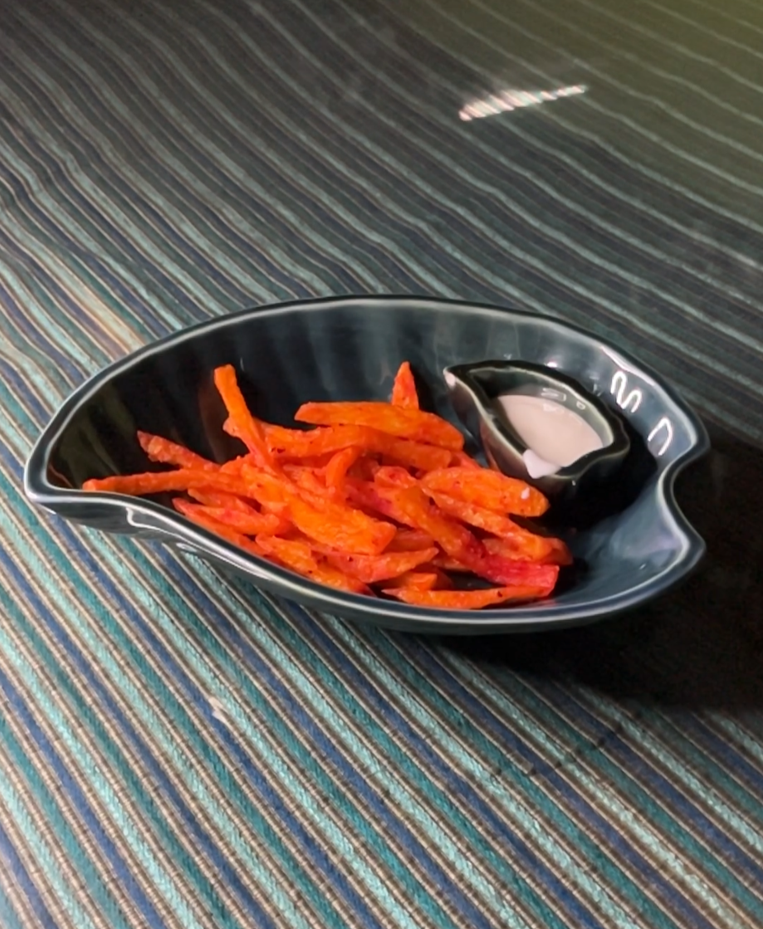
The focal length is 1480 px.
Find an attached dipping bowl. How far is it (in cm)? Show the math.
Location: (538, 426)
Endpoints: (443, 372), (616, 470)
Span in the image = sqrt((616 - 443)**2 + (470 - 372)**2) = 199 px
Real span ~ 6.7 cm
Depth = focal length * real span / span in the image = 1480 * 6.7 / 199 = 49.8 cm
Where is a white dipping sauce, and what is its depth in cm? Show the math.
Location: (548, 433)
Endpoints: (497, 398), (583, 455)
Span in the image = sqrt((583 - 497)**2 + (455 - 398)**2) = 103 px
Real span ~ 3.5 cm
Depth = focal length * real span / span in the image = 1480 * 3.5 / 103 = 50.3 cm
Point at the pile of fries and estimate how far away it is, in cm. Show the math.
Location: (363, 500)
Endpoints: (87, 481), (567, 552)
Span in the image = sqrt((567 - 87)**2 + (552 - 481)**2) = 485 px
Real span ~ 15.6 cm
Depth = focal length * real span / span in the image = 1480 * 15.6 / 485 = 47.6 cm
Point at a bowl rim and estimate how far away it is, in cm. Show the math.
Location: (353, 600)
Endpoints: (28, 456), (701, 540)
Span in the image = sqrt((701 - 28)**2 + (540 - 456)**2) = 678 px
Real span ~ 20.2 cm
Depth = focal length * real span / span in the image = 1480 * 20.2 / 678 = 44.1 cm
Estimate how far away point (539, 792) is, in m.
0.440
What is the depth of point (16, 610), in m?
0.495
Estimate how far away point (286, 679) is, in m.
0.469
